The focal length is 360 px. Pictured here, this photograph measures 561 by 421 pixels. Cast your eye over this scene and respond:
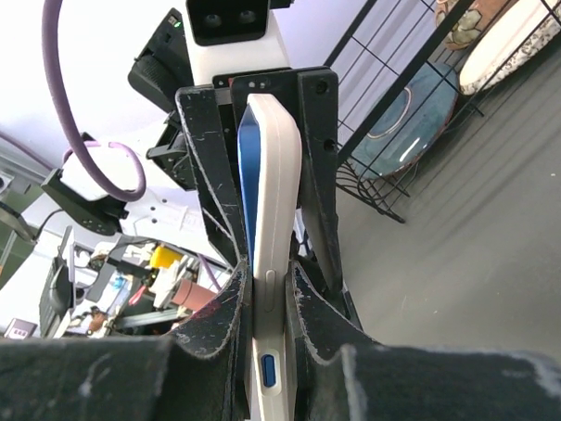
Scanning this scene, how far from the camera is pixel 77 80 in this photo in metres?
0.702

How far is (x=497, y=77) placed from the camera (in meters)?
0.449

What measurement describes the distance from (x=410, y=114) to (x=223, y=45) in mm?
398

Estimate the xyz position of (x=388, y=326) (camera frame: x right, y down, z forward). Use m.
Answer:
(0.137, 0.147, 0.452)

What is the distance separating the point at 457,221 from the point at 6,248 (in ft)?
12.006

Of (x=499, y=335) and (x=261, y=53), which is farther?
(x=499, y=335)

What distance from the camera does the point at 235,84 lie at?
7.86 inches

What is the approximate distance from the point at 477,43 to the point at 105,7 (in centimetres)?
60.7

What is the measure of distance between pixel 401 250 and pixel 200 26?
1.317 ft

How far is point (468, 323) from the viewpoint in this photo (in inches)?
14.34

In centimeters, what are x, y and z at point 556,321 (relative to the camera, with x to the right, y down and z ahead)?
(23.2, 9.3, 29.8)

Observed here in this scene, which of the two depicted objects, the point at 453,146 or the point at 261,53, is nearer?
the point at 261,53

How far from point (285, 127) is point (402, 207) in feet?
1.542

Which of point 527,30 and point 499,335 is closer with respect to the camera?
point 499,335

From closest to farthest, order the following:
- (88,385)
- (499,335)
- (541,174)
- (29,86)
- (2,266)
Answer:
1. (88,385)
2. (499,335)
3. (541,174)
4. (29,86)
5. (2,266)

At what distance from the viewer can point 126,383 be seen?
3.1 centimetres

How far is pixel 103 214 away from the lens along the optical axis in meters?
0.504

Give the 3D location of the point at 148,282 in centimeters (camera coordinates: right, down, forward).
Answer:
(-54.2, 29.6, 148.8)

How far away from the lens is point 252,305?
0.096 meters

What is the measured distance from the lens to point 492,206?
0.407 meters

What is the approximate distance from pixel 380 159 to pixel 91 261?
693 mm

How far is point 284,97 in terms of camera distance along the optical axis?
20.7 centimetres

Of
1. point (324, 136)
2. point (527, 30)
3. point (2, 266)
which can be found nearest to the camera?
point (324, 136)
